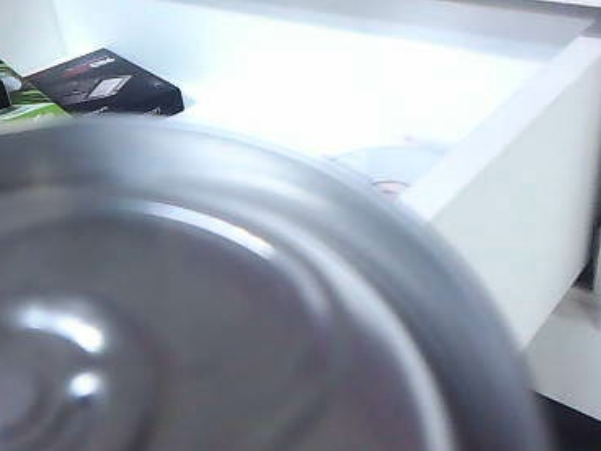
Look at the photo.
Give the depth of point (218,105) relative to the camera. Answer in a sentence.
Point (218,105) appears at a camera distance of 58.8 cm.
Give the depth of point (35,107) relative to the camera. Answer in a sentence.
Point (35,107) appears at a camera distance of 52.4 cm.
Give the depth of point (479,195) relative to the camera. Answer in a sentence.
Point (479,195) appears at a camera distance of 30.0 cm.
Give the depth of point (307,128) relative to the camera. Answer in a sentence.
Point (307,128) appears at a camera distance of 53.7 cm.
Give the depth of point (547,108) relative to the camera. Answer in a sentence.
Point (547,108) appears at a camera distance of 33.2 cm.
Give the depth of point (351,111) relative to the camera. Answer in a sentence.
Point (351,111) appears at a camera distance of 50.0 cm.
